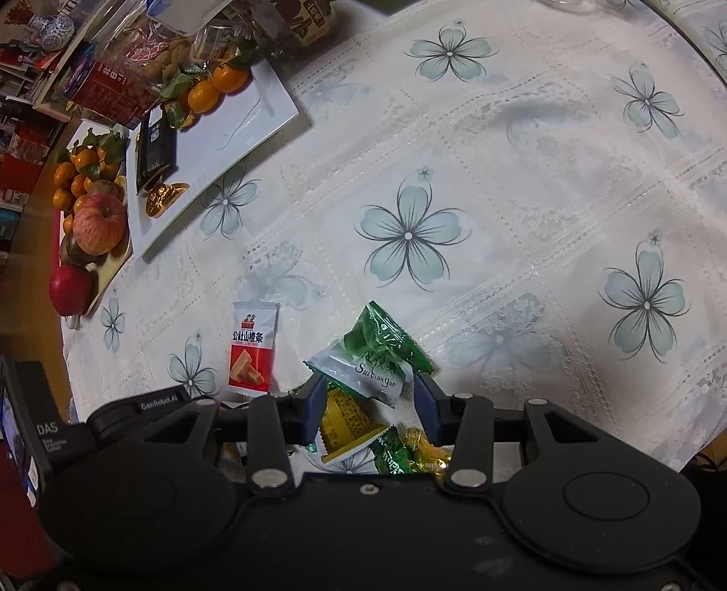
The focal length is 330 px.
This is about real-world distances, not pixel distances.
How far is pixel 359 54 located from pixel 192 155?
0.214 meters

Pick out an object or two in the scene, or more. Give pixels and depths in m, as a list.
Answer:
- green-and-white Suibianguo packet (375, 359): 0.209 m
- yellow wafer-like packet (348, 423): 0.215 m
- fruit plate (119, 262): 0.358 m
- white rectangular tray (236, 132): 0.303 m

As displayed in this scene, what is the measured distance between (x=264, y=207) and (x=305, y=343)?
0.126m

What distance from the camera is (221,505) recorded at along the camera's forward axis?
46mm

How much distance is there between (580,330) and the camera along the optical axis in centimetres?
19.5

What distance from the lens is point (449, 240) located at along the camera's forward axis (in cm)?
23.1

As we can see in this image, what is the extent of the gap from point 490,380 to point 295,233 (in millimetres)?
188

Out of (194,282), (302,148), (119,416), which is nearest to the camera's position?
(119,416)

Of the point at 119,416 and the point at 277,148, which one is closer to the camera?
the point at 119,416

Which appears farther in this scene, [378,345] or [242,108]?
[242,108]

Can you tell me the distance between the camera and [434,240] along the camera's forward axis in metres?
0.234

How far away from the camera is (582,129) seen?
0.657 ft

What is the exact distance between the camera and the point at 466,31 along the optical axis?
0.779 ft

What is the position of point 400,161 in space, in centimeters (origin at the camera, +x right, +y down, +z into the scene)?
(2.2, -10.6, 24.7)

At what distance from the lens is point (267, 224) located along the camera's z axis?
0.281 m

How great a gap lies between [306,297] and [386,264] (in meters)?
0.069

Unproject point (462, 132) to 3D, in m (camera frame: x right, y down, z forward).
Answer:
(0.070, -0.127, 0.233)

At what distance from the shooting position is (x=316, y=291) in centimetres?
26.0
